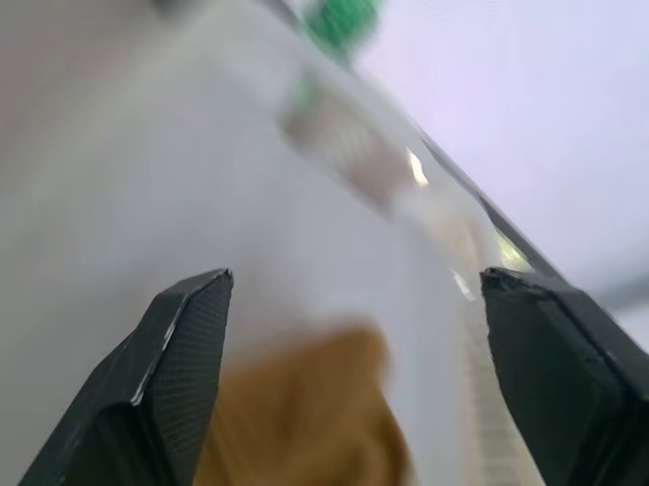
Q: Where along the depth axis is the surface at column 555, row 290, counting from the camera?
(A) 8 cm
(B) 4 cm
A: A
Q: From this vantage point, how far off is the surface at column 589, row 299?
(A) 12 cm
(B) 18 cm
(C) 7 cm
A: C
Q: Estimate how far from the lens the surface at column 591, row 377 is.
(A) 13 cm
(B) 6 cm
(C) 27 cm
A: B
